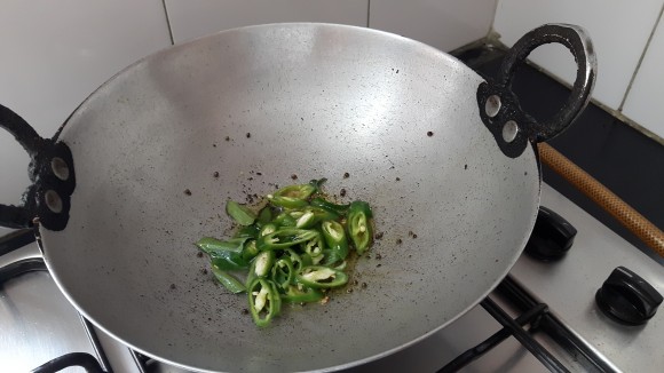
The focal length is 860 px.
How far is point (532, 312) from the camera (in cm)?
51.6
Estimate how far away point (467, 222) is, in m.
0.52
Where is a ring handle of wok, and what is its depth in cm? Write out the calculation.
Position in the image: (508, 103)
Edges: (496, 141), (585, 31)
Size in the image = sqrt((585 - 496)**2 + (141 - 31)**2) = 141 px
Physical size ~ 8.2 cm
Depth = focal length * physical size / size in the image = 860 * 8.2 / 141 = 50.0 cm
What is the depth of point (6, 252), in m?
0.58
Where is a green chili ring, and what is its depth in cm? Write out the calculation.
Position in the image: (321, 277)
Edges: (295, 275), (347, 278)
Size in the image = sqrt((347 - 295)**2 + (278 - 275)**2) = 52 px
Physical size ~ 3.1 cm
Depth = focal length * physical size / size in the image = 860 * 3.1 / 52 = 51.3 cm
